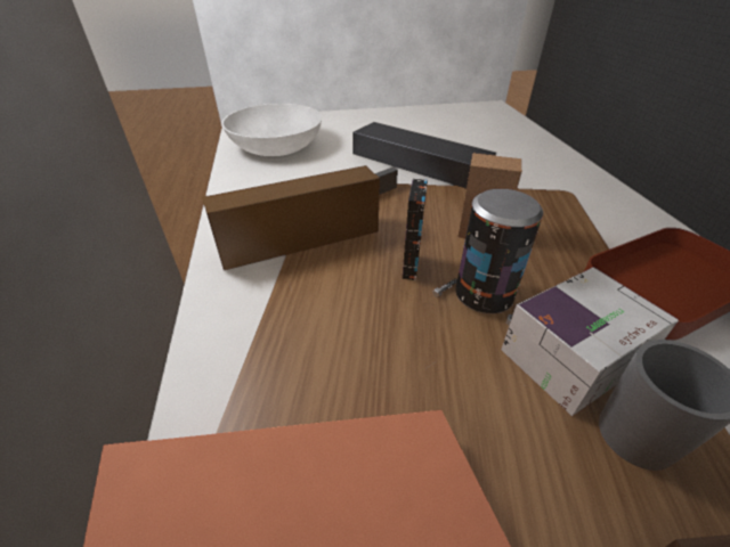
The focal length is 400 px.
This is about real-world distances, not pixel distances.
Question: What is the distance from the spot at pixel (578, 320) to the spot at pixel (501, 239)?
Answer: 3.8 inches

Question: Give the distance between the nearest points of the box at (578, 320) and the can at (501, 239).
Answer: 1.4 inches

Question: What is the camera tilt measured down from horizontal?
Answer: 40°

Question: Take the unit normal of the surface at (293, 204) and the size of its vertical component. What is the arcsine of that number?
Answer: 0°

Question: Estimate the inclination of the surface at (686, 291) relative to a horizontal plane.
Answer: 0°

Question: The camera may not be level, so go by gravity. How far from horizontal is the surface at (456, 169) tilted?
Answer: 90°

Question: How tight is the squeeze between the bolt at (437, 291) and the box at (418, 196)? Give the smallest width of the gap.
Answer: 1.1 inches

